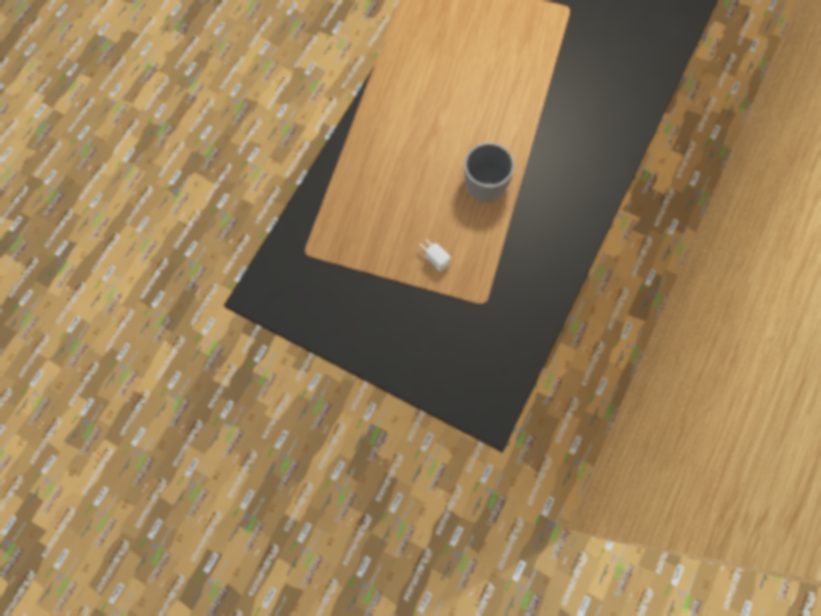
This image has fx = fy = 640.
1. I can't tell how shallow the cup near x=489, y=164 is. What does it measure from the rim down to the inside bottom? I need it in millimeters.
62
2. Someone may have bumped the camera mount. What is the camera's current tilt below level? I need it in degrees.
73
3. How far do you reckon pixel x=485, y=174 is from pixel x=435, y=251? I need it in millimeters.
177
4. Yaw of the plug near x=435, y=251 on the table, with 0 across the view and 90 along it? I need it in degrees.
47
